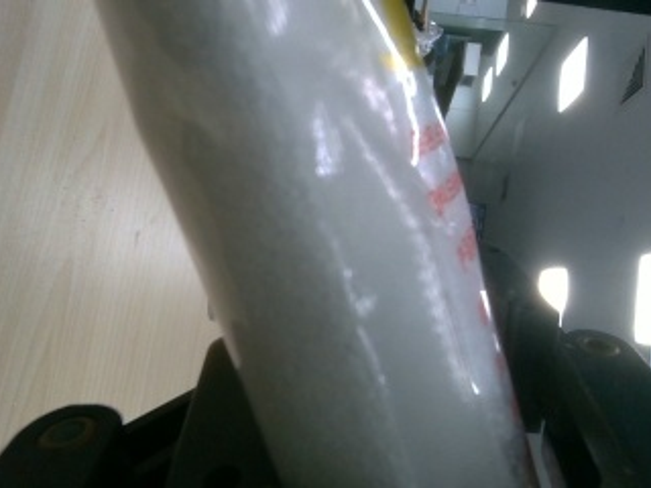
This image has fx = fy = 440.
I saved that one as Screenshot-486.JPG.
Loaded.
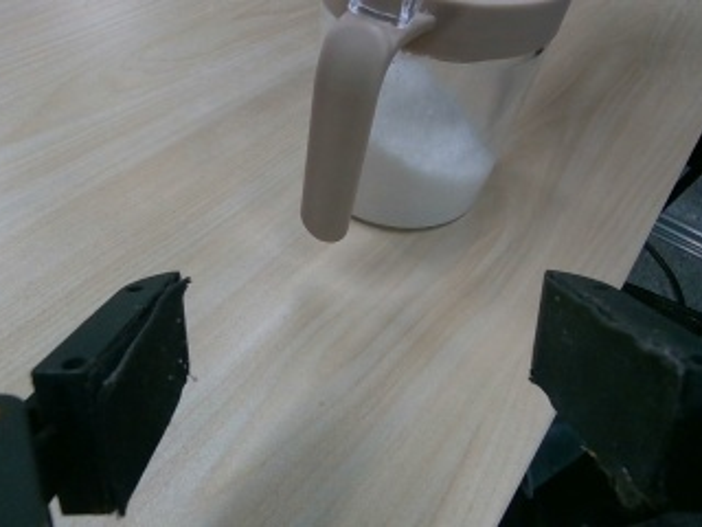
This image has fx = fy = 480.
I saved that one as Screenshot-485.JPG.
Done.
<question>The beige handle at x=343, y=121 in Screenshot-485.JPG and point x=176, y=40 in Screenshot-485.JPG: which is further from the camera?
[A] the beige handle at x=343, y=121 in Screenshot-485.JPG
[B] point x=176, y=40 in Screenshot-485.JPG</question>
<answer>B</answer>
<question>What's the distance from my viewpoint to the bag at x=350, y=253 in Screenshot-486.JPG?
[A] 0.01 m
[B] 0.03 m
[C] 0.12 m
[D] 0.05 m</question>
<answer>D</answer>
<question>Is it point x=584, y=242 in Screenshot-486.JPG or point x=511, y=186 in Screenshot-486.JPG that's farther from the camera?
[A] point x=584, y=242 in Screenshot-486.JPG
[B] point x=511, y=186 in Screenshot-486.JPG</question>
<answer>B</answer>
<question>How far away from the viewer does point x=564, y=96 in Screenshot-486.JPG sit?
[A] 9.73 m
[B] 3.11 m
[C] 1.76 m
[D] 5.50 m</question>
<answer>B</answer>
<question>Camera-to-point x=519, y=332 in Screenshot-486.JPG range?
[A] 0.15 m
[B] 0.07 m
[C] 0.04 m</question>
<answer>B</answer>
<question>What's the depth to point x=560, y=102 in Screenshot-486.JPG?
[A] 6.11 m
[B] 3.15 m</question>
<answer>B</answer>
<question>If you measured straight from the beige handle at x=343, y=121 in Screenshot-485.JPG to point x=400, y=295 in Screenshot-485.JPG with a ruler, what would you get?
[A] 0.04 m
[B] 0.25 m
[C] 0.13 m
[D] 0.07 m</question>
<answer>D</answer>
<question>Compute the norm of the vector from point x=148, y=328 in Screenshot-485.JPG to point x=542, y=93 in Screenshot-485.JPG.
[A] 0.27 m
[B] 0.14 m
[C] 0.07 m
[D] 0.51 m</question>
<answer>A</answer>
